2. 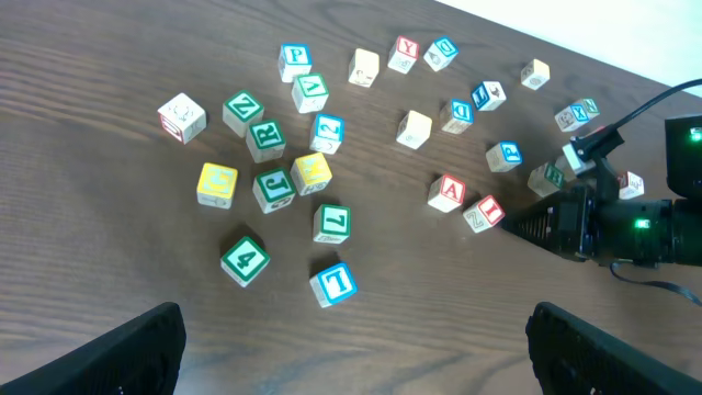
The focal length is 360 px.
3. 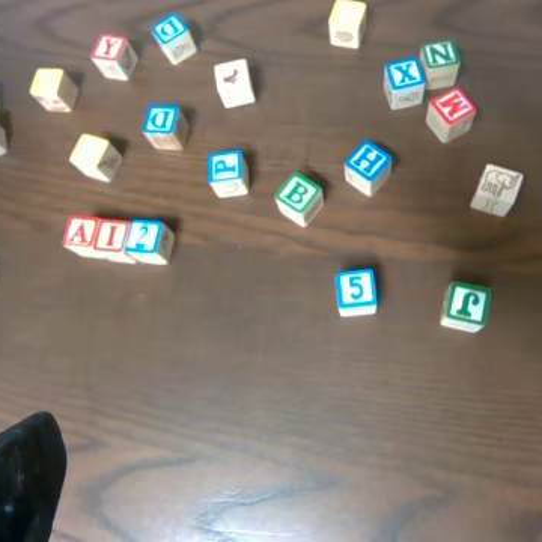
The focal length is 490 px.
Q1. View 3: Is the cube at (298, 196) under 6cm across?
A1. yes

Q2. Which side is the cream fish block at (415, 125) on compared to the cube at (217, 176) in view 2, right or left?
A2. right

